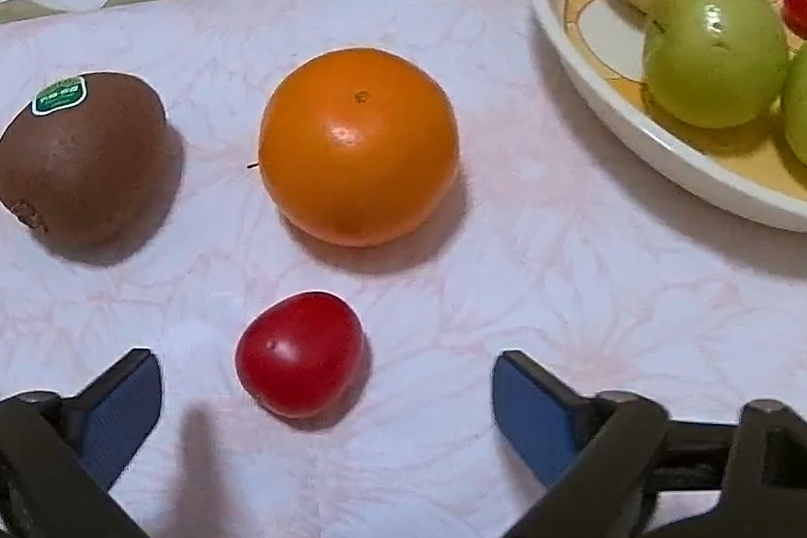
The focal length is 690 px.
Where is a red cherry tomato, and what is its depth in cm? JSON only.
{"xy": [300, 353], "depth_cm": 16.8}
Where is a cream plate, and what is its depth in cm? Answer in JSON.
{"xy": [784, 200], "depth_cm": 16.8}
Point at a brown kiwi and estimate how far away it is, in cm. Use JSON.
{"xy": [74, 166], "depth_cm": 19.5}
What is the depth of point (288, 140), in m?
0.188
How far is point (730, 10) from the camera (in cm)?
19.0
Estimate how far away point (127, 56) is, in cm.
27.1
